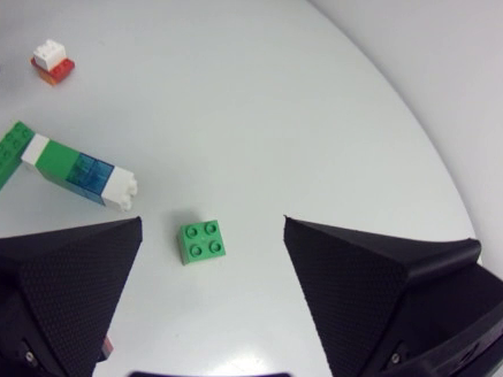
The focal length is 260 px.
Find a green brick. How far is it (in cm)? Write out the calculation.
Position in the image: (199, 235)
Edge pixels: (179, 245), (220, 236)
Span in pixels = sqrt((220 - 179)^2 + (245 - 236)^2) = 42 px
True span ≈ 3.4 cm
Depth = focal length * true span / span in pixels = 260 * 3.4 / 42 = 21.0 cm
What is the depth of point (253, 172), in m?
0.292
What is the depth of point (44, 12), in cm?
35.8
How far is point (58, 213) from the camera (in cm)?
21.8
